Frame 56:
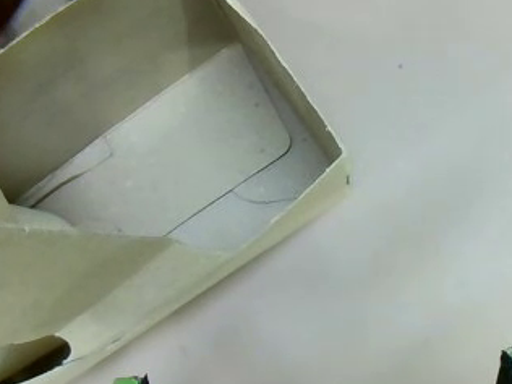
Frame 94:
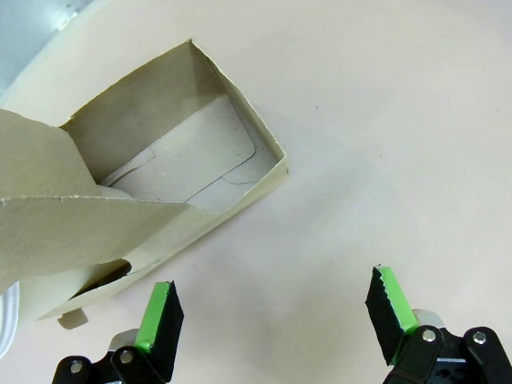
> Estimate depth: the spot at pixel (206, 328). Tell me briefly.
Close to 23.7 centimetres.
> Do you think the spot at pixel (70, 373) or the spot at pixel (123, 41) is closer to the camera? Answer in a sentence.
The closer one is the spot at pixel (70, 373).
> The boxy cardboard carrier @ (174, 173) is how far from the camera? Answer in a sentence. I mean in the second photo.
The depth is 25.0 centimetres.
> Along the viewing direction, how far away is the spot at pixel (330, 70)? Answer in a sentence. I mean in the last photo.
The depth is 24.1 centimetres.
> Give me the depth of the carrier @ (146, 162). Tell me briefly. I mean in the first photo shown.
About 25.6 centimetres.
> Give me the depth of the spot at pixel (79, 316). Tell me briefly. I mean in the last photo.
Depth: 25.4 centimetres.
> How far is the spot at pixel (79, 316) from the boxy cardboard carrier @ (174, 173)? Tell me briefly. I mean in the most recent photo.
~15.9 centimetres
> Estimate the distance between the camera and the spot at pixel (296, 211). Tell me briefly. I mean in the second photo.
Close to 23.6 centimetres.
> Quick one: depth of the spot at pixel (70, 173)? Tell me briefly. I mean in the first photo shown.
26.2 centimetres, roughly.
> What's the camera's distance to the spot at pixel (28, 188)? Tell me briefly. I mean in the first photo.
26.1 centimetres.
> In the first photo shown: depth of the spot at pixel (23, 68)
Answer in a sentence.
The depth is 18.3 centimetres.
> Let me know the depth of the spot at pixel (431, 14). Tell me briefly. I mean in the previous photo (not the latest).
About 24.0 centimetres.
